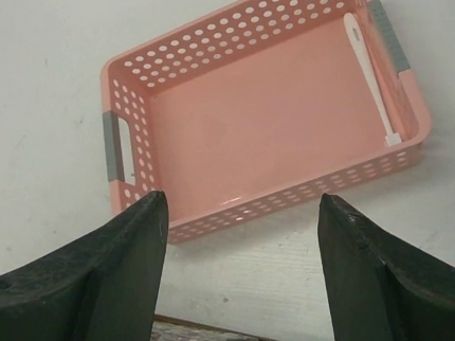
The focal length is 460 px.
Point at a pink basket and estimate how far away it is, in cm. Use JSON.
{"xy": [242, 119], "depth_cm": 51.7}
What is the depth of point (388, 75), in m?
0.435
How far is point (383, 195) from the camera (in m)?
0.436
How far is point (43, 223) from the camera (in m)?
0.568
